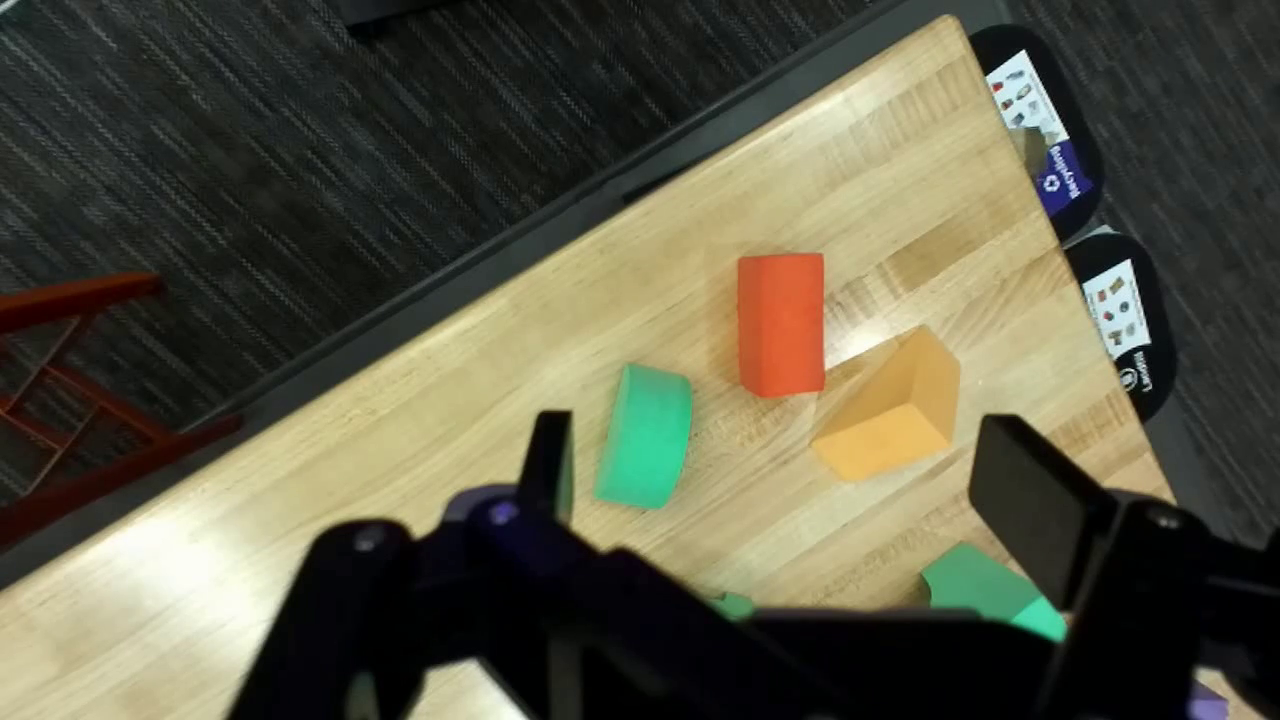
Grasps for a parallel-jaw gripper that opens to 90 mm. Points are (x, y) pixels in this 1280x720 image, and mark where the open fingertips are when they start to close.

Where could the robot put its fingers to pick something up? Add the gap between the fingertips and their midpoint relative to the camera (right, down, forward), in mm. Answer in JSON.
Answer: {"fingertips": [[588, 423], [689, 446]], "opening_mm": 60, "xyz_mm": [-1, 42, 409]}

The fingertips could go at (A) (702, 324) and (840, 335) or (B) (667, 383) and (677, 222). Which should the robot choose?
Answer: A

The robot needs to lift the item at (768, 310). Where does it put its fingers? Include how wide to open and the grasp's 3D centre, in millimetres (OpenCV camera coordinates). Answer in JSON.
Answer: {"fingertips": [[712, 319], [830, 314]], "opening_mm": 70, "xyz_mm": [74, -25, 415]}

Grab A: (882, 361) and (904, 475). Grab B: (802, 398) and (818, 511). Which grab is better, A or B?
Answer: A

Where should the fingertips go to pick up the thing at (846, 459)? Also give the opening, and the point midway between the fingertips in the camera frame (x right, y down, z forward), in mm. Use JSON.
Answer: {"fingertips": [[877, 354], [929, 462]], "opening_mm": 75, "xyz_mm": [153, 28, 426]}

